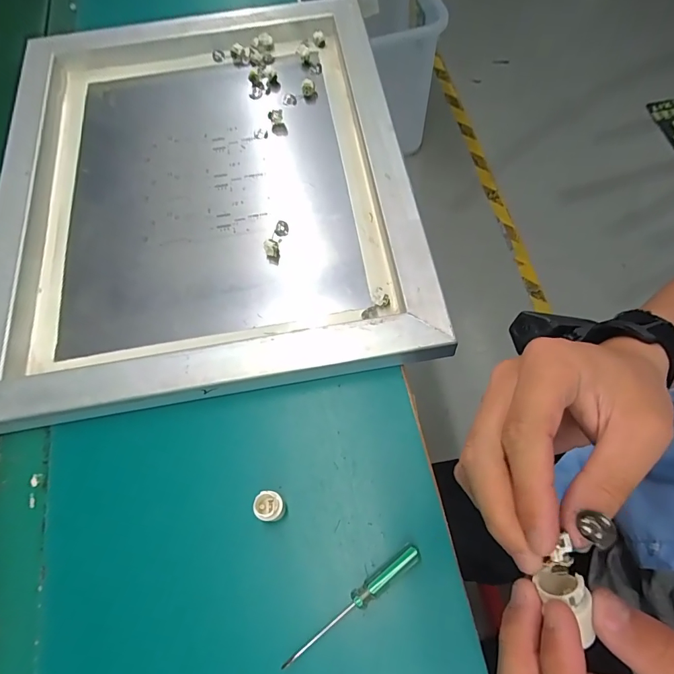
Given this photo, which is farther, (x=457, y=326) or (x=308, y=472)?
(x=457, y=326)

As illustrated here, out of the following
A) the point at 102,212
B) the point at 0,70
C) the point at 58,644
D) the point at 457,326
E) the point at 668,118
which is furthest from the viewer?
the point at 668,118

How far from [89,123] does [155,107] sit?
0.08 metres

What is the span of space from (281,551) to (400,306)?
23.3 cm

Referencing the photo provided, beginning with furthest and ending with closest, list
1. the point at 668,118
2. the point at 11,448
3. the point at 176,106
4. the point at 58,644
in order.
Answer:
the point at 668,118, the point at 176,106, the point at 11,448, the point at 58,644

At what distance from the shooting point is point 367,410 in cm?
35.2

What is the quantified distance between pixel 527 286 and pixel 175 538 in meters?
1.22

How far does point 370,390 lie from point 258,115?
378 millimetres

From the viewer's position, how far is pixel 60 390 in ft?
1.19

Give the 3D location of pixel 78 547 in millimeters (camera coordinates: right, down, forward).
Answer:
(-200, 166, 324)

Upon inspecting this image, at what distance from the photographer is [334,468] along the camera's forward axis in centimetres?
32.9

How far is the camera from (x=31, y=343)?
414 mm

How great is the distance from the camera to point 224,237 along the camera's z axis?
462mm

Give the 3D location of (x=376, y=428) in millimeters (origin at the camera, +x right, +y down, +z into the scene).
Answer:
(34, 79, 343)

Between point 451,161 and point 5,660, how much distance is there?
162.3 centimetres

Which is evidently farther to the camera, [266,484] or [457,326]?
[457,326]

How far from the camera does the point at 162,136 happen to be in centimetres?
54.2

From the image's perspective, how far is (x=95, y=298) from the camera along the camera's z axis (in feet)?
1.45

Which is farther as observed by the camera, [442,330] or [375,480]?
[442,330]

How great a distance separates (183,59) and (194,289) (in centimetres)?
36.5

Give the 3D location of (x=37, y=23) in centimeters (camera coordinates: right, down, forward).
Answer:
(-43.1, -44.7, 72.7)

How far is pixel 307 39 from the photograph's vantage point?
0.61 metres

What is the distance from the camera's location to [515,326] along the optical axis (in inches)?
11.01
